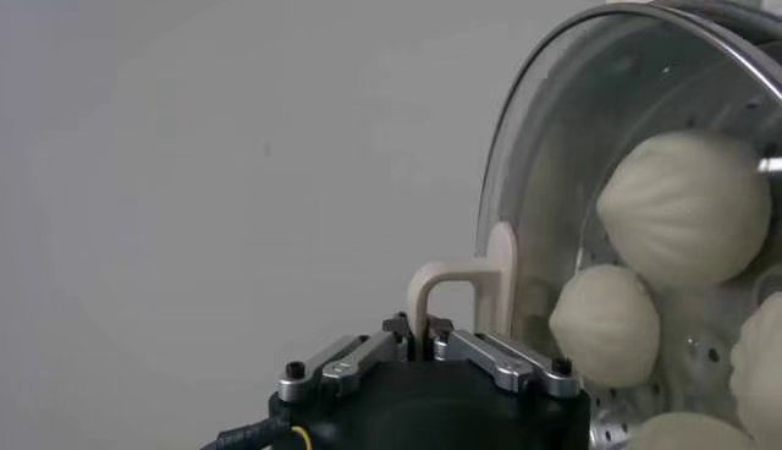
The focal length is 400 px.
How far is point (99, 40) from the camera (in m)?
0.474
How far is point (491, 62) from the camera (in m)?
0.479
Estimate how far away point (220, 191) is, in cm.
49.3
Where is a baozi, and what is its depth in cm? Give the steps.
Pixel: (604, 322)
Edges: (579, 272), (635, 384)
Size in pixels = √((635 − 579)² + (384 − 272)²) = 125 px
Real size ≈ 7.8 cm
Distance from the camera = focal length × real size ÷ size in pixels = 400 × 7.8 ÷ 125 = 25.0 cm
